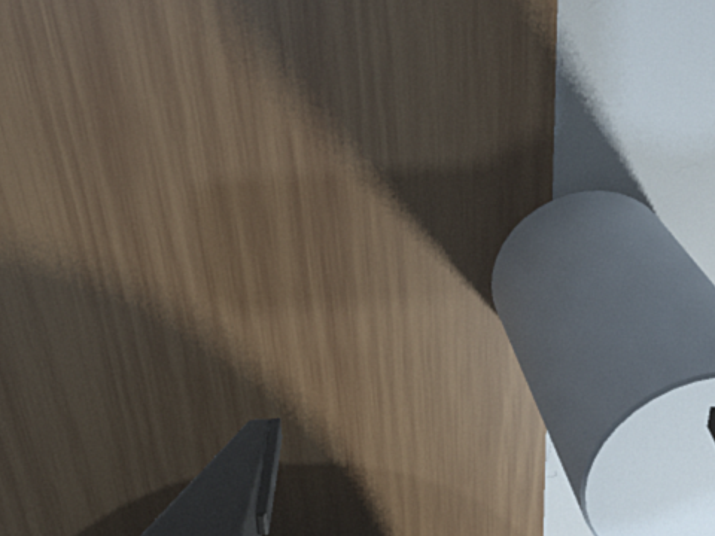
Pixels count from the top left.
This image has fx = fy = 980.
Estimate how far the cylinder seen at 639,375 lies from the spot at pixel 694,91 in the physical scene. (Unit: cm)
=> 9.7 centimeters
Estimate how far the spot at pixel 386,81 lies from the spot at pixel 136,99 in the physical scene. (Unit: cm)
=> 6.2 centimeters
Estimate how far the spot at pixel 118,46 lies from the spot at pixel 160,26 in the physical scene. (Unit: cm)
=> 1.1 centimeters
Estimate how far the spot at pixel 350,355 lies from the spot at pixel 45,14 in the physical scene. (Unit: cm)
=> 12.3 centimeters
